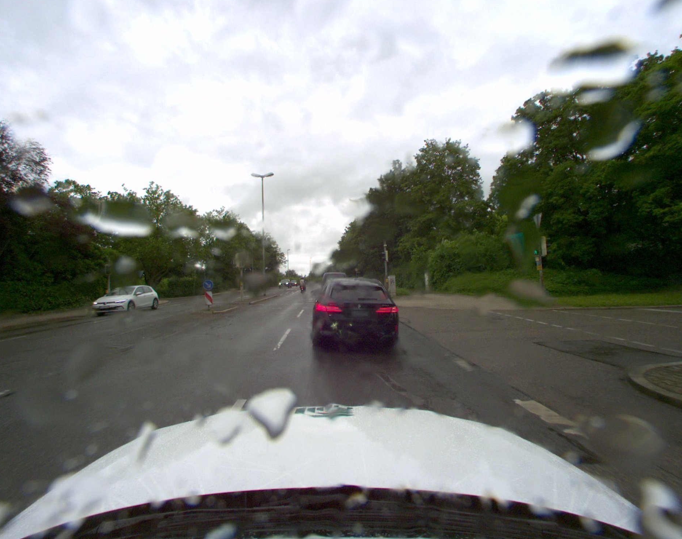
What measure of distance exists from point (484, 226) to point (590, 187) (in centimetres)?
1158

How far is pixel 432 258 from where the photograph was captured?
26.8 metres

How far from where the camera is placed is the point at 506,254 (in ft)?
78.1

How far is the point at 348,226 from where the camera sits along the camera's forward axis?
193 feet

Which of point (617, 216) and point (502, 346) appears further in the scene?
point (617, 216)

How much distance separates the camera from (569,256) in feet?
80.8

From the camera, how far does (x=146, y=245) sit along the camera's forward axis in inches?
1614

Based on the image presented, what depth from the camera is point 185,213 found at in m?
44.7

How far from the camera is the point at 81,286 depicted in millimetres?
19800

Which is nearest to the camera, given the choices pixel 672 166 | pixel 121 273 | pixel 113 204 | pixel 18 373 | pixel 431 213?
pixel 18 373

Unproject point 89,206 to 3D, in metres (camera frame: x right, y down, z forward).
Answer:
(-34.49, -8.49, 46.23)

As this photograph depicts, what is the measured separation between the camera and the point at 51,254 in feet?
57.9

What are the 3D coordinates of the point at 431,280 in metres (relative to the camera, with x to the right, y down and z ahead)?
(6.73, 0.81, 27.19)

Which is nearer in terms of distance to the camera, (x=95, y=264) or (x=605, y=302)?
(x=605, y=302)

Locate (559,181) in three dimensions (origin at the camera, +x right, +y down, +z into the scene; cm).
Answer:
(1310, -525, 2227)

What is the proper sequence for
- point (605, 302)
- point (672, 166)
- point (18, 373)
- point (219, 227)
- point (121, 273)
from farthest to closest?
point (219, 227), point (121, 273), point (672, 166), point (605, 302), point (18, 373)

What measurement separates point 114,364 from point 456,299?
1726cm

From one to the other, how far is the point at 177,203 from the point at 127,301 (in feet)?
114

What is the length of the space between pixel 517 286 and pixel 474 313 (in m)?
9.14

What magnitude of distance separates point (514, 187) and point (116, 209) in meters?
48.2

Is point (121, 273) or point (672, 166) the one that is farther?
point (121, 273)

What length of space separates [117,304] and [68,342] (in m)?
9.53

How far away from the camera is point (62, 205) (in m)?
18.6
